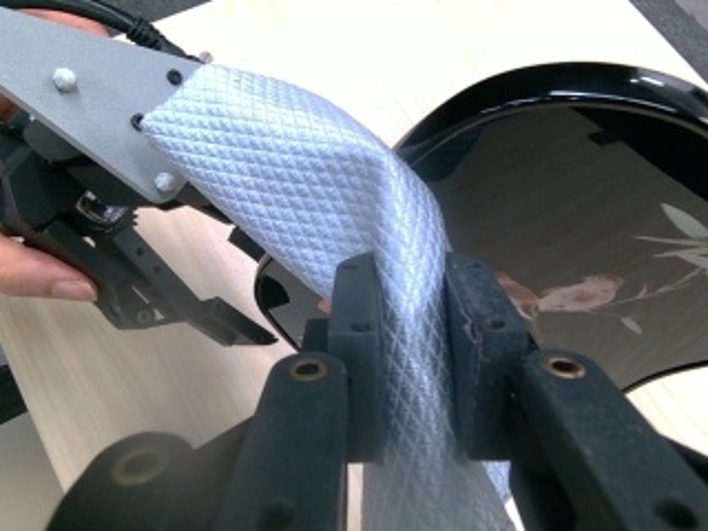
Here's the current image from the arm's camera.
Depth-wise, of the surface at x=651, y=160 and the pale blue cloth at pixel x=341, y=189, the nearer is the pale blue cloth at pixel x=341, y=189.
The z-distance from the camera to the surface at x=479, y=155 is 12.7 centimetres.
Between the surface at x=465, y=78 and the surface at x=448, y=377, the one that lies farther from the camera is the surface at x=465, y=78.
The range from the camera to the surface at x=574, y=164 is 12.4 centimetres.
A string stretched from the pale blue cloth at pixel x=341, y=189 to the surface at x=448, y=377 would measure 4.0 centimetres.
